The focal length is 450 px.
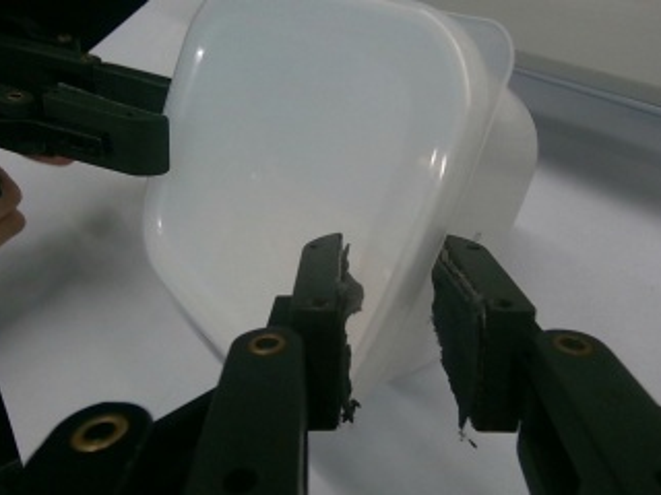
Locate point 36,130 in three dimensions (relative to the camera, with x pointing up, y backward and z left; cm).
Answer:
(4.0, -15.7, 10.0)

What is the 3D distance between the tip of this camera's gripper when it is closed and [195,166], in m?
0.091

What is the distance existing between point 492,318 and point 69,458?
59 millimetres

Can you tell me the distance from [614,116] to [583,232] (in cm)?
5.9

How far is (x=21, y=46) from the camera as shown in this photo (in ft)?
0.618

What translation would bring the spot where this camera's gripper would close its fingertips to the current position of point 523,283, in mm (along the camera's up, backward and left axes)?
(-7, -57, -60)

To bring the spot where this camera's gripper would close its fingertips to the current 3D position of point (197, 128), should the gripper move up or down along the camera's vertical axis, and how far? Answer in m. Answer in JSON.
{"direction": "up", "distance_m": 0.049}

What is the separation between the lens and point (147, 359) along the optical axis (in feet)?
0.729

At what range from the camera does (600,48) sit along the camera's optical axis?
7.41 inches

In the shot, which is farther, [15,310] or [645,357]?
[15,310]

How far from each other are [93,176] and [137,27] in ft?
0.574

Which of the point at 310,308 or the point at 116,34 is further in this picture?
the point at 116,34

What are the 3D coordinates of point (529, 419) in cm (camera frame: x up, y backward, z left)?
(-2.7, -6.8, -3.1)

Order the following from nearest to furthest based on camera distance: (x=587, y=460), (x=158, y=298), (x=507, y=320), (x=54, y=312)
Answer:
(x=587, y=460), (x=507, y=320), (x=158, y=298), (x=54, y=312)

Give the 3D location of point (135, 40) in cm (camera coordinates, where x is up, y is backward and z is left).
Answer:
(18.3, -40.1, 17.1)

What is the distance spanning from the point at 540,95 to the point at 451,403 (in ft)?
0.486

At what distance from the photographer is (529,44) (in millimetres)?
205

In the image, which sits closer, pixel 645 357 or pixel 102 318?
pixel 645 357

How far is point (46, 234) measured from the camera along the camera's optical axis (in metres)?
0.308

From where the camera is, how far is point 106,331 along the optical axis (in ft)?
0.797

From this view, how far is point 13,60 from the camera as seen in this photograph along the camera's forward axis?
18.8 cm

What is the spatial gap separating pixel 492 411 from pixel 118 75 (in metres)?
0.188

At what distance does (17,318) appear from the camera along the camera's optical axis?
27.5cm

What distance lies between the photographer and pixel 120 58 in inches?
15.47

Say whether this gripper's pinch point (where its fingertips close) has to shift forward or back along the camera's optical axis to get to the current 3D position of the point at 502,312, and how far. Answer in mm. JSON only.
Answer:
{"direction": "back", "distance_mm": 43}

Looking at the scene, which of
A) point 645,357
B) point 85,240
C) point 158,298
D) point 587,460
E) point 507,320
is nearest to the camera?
point 587,460
